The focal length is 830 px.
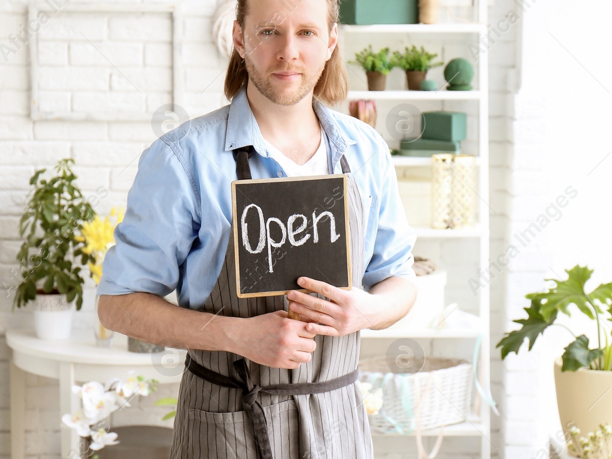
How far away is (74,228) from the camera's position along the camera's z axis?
2.77m

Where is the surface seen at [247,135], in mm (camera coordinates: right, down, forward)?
(-102, -163, 1443)

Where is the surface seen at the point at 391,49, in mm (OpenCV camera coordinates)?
(309, -652, 3026)

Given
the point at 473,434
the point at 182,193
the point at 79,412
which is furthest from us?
the point at 473,434

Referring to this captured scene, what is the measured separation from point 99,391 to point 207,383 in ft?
3.56

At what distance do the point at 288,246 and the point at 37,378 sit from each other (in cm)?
210

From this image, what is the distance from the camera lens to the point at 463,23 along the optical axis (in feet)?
9.45

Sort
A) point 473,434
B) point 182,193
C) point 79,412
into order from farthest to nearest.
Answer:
point 473,434, point 79,412, point 182,193

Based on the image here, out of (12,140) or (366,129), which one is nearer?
(366,129)

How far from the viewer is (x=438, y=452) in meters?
3.18

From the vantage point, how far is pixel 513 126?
294 cm

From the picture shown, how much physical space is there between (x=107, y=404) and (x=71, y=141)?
42.1 inches

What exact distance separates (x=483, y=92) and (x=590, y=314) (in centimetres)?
86

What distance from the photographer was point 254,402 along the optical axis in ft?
4.63

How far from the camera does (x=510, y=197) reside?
295 cm

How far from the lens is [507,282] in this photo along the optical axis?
296cm

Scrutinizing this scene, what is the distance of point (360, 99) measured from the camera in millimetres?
2853

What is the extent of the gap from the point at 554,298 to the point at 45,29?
197 cm

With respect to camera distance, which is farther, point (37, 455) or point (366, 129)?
point (37, 455)

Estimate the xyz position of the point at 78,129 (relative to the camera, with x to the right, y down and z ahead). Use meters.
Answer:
(-0.83, -0.37, 3.02)

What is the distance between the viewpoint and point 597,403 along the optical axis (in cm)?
245

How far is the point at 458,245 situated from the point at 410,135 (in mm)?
453

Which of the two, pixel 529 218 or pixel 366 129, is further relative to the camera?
pixel 529 218
